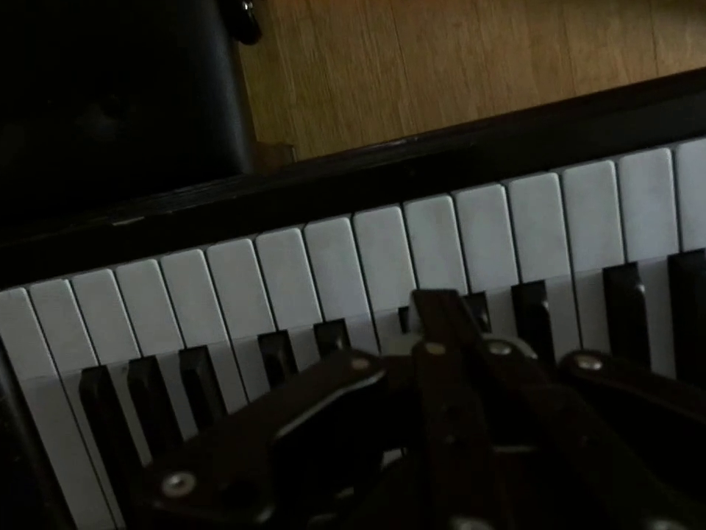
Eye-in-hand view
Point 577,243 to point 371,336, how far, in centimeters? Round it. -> About 10 cm.
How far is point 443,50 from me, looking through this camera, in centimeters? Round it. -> About 94 cm.
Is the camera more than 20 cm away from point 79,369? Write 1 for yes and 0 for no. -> 1
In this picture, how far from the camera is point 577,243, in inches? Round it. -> About 10 in.
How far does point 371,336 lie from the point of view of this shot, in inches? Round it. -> About 10 in.
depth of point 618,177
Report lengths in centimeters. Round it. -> About 24 cm.
